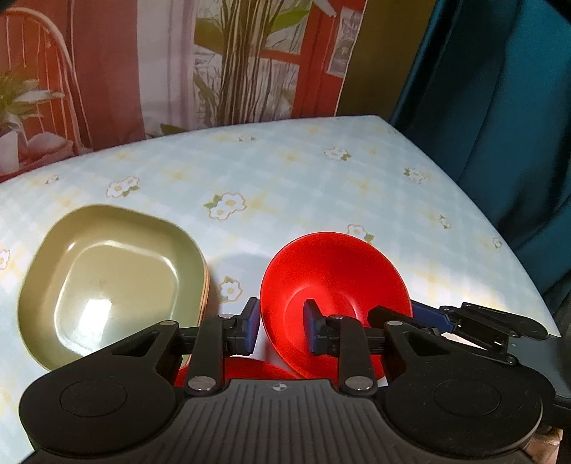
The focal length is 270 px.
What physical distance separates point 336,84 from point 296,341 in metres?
0.49

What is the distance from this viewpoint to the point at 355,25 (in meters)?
0.36

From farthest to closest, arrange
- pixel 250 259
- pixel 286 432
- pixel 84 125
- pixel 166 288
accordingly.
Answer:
1. pixel 84 125
2. pixel 250 259
3. pixel 166 288
4. pixel 286 432

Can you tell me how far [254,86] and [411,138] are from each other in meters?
0.39

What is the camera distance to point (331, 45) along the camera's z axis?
0.39 metres

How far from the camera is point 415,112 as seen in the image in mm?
551

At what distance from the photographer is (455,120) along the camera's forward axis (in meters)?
0.39

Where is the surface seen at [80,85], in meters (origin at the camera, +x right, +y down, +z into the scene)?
(-0.328, -0.254, 0.286)

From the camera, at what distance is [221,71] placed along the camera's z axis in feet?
1.24

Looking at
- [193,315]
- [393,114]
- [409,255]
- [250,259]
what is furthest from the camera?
[393,114]

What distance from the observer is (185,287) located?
205 millimetres

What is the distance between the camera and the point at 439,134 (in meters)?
0.44

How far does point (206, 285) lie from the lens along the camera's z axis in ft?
0.61

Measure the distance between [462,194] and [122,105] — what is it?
61.9 centimetres

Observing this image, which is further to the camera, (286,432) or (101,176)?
(101,176)

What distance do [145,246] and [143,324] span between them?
0.07 m

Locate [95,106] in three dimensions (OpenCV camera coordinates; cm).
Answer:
(-31.7, -23.1, 33.1)

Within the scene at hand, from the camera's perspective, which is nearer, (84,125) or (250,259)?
(250,259)

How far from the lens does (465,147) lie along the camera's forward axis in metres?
0.38

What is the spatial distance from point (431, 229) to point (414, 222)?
28 mm

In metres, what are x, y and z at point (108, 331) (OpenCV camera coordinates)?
(-0.138, 0.072, 0.173)

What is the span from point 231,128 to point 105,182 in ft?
0.72
